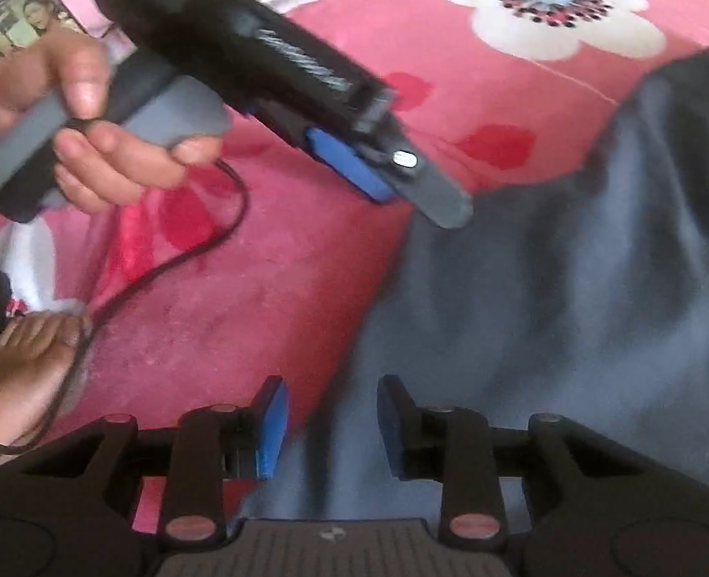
Where along the depth axis is the surface at (205, 223), counting from the camera? No need to be exact.
11 inches
The surface at (93, 167) nearer to the lens than the surface at (439, 275)?
yep
Say the depth of the surface at (666, 368). No need to be exact.
7 inches
What's the range from the camera to the surface at (704, 183)? No need to be exact.
9 inches
Checking: how far is the surface at (561, 101) from my camera right now? No need to be exact.
12 inches
What is the depth value of the surface at (91, 386)? No need to be exact.
9 inches
Distance, the surface at (439, 275) to the surface at (561, 101)? No need to be exact.
8 inches
